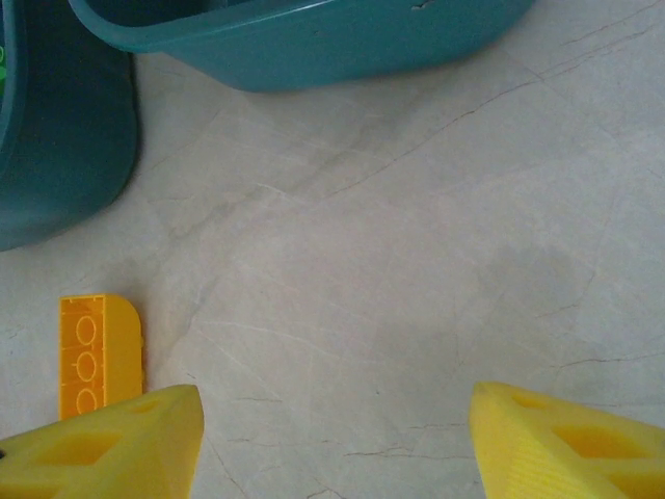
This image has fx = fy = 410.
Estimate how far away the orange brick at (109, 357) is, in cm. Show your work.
True span ≈ 3.7 cm
Endpoints: (59, 357), (142, 357)
Apparent span = 142 - 59 = 83 px
Distance = focal length · true span / apparent span = 410 · 3.7 / 83 = 18.3 cm
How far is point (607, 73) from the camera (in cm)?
12.4
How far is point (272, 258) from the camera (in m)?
0.169
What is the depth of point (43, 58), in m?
0.153
